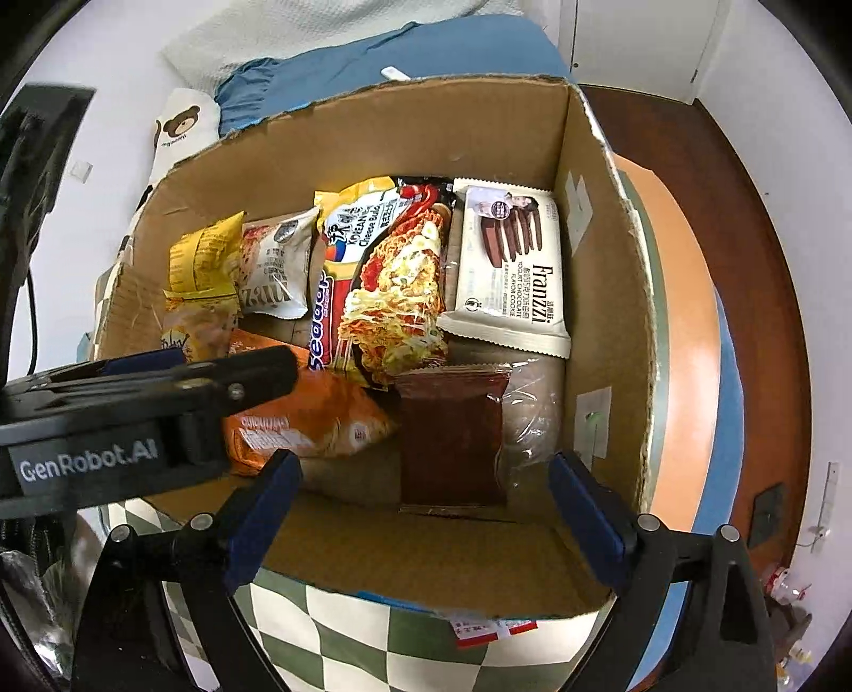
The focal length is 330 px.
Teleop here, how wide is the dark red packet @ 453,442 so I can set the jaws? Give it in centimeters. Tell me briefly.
Width-wise, the dark red packet @ 453,442 comes in at 5.6 cm.

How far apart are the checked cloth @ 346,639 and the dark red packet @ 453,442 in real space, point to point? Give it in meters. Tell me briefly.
The checked cloth @ 346,639 and the dark red packet @ 453,442 are 0.211 m apart.

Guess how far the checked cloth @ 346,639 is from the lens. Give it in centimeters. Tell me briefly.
In camera coordinates, the checked cloth @ 346,639 has a depth of 20.0 cm.

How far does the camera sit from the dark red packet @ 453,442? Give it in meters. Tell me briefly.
From the viewpoint of this photo, the dark red packet @ 453,442 is 0.173 m away.

